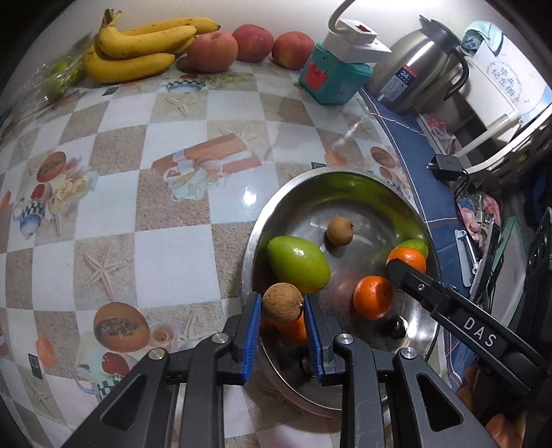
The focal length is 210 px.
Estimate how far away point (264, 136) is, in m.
0.210
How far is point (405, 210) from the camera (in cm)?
21.6
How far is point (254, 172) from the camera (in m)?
0.194
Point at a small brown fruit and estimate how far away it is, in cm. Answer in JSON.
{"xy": [282, 299], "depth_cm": 11.7}
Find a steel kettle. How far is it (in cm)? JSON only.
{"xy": [395, 78], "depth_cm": 29.1}
